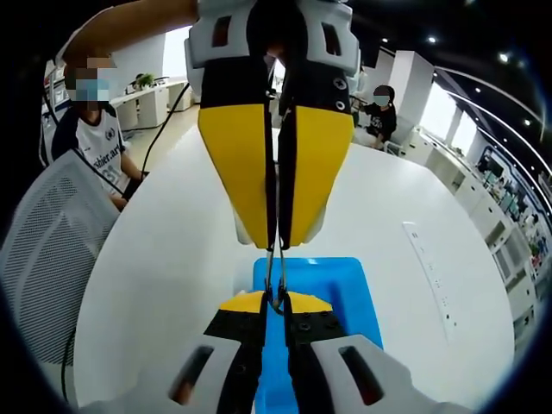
Is the distance from the camera to pixel (425,245) greater than the distance to pixel (143,314)? Yes.
Is the distance from the camera to pixel (141,243) greater than the distance to pixel (168,164)? No.
Is the distance from the camera to pixel (379,133) greater than the distance to pixel (201,311)? Yes.
